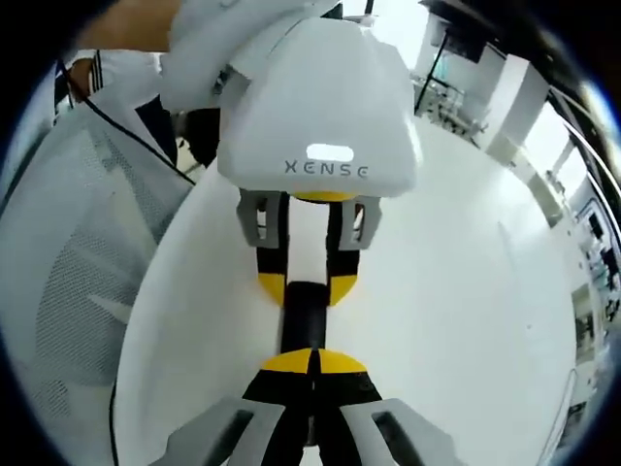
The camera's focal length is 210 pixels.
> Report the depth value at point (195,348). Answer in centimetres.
It's 15.3 cm away.
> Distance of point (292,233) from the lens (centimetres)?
Depth: 22.9 cm.
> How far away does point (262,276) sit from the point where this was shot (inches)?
Point (262,276) sits about 5.8 in away.
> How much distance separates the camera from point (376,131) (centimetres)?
3.9 cm from the camera.
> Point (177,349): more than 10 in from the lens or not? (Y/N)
N
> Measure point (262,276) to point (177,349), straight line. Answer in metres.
About 0.121 m apart.
